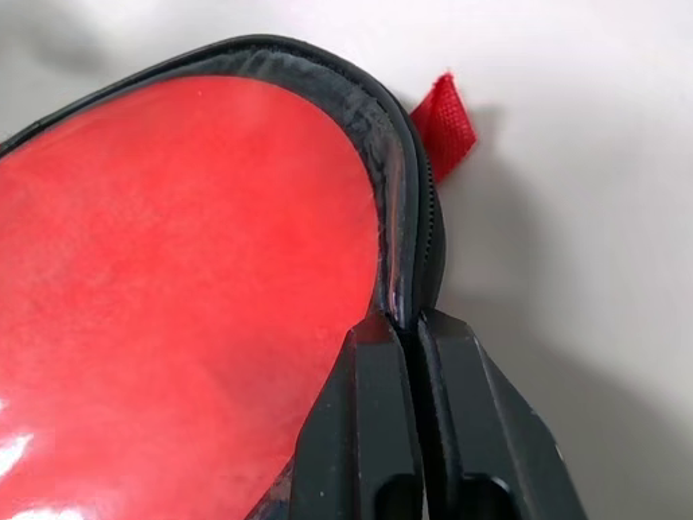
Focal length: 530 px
What's the camera's distance to the point at [199, 147]?
A) 10.3 centimetres B) 14.7 centimetres
Answer: B) 14.7 centimetres
I'm checking: the point at [361, 121] further than 7.1 centimetres from the camera?
A) No B) Yes
Answer: B) Yes
Which of these is closer to the viewer: the point at [256, 275] or the point at [86, 59]?
A) the point at [86, 59] B) the point at [256, 275]
Answer: B) the point at [256, 275]
depth of the point at [386, 255]
A) 15.3 centimetres B) 10.3 centimetres
Answer: B) 10.3 centimetres
Based on this photo, what's the distance between the point at [236, 457] and the point at [361, 121]?
A) 7.9 centimetres B) 14.5 centimetres
Answer: A) 7.9 centimetres
Is the point at [203, 311] nearer the camera than the point at [236, 457] is?
A) Yes B) No
Answer: B) No
Judging from the image, how far is the point at [203, 311] from the point at [86, 59]?
A) 18.5 centimetres B) 35.2 centimetres C) 9.7 centimetres D) 5.1 centimetres
Answer: A) 18.5 centimetres
Checking: how far is the point at [256, 275] from the point at [199, 147]?
A) 4.8 centimetres B) 2.4 centimetres
Answer: A) 4.8 centimetres
